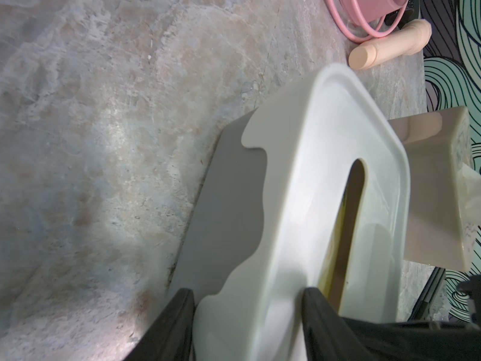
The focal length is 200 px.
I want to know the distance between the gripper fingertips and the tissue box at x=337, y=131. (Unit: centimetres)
approximately 8.9 cm
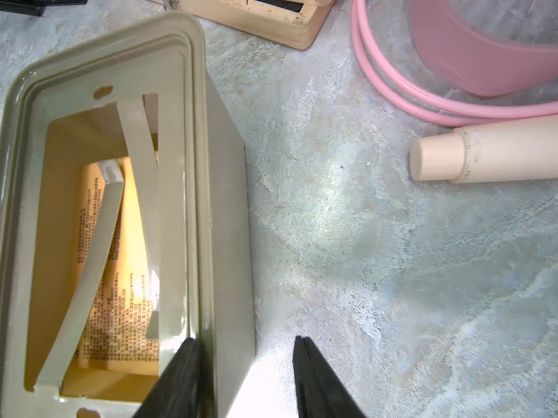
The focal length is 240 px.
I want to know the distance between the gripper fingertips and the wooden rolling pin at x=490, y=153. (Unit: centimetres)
approximately 15.6 cm
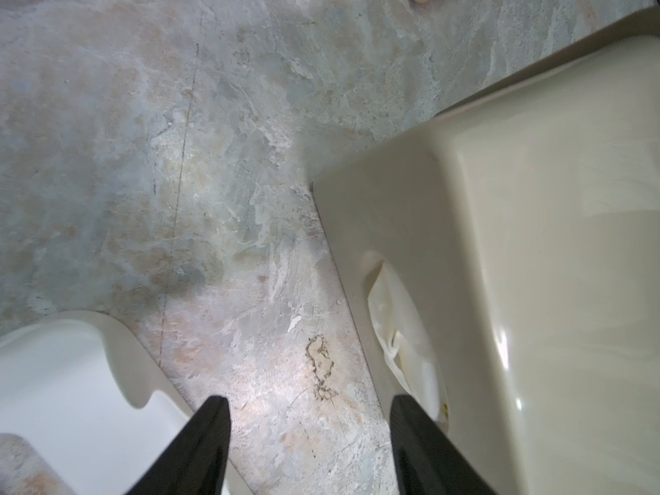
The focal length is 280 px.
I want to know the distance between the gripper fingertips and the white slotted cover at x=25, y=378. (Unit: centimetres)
approximately 12.6 cm
